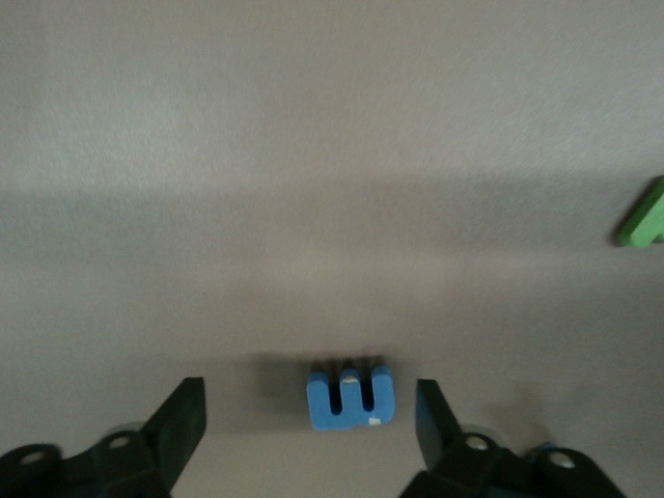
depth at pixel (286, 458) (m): 0.18
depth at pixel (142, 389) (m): 0.18
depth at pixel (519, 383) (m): 0.17
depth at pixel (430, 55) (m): 0.15
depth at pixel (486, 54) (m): 0.15
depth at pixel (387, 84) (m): 0.15
